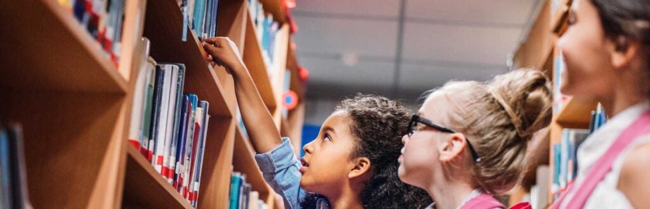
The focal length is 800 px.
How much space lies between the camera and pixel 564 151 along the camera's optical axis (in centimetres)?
279

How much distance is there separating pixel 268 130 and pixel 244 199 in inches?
30.3

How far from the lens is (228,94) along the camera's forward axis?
2352 millimetres

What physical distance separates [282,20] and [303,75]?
3.28 ft

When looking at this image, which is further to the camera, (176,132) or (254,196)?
(254,196)

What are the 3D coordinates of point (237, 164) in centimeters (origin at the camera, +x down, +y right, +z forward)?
(23, -34, 308)

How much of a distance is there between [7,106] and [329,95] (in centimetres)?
482

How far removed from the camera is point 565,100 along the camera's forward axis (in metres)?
2.81

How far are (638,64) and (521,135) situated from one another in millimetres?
578

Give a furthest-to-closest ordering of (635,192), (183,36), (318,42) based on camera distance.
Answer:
(318,42), (183,36), (635,192)

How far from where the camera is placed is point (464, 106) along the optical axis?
172cm

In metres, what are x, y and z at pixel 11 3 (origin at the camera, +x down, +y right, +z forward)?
(-0.14, -0.43, 1.10)

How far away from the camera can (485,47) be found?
4.99m

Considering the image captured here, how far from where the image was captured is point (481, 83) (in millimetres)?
1783

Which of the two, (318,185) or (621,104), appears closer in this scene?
(621,104)

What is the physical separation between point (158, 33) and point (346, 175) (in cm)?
66

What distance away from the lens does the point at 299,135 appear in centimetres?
489

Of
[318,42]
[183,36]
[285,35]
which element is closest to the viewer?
[183,36]

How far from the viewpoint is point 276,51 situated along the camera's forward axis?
3666 millimetres

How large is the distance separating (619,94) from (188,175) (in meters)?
1.17

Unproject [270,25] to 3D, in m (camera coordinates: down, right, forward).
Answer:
(-0.33, -0.23, 3.39)

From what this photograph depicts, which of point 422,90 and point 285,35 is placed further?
point 422,90

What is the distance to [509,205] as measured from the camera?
13.5 ft
